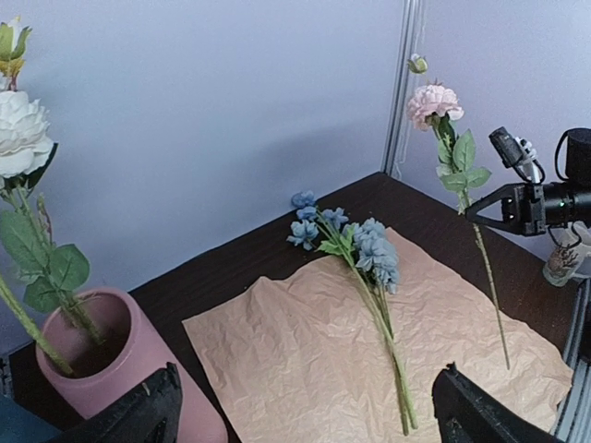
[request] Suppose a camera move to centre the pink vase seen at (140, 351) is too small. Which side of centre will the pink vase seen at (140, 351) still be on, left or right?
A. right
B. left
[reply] B. left
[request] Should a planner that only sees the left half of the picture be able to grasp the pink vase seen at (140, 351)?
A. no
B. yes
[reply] B. yes
